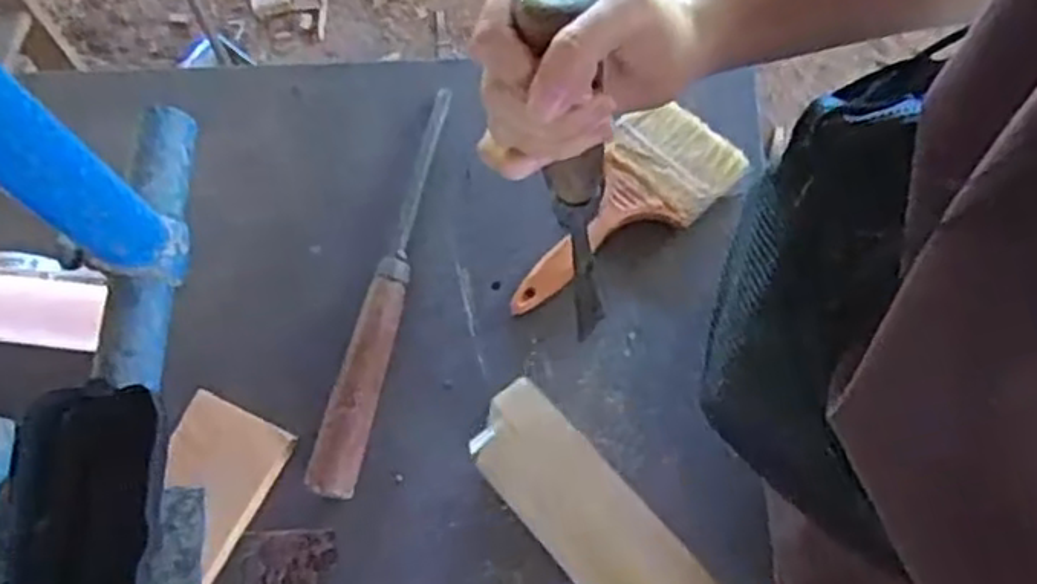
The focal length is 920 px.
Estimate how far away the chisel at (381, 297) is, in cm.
63.2
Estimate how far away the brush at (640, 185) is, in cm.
64.1
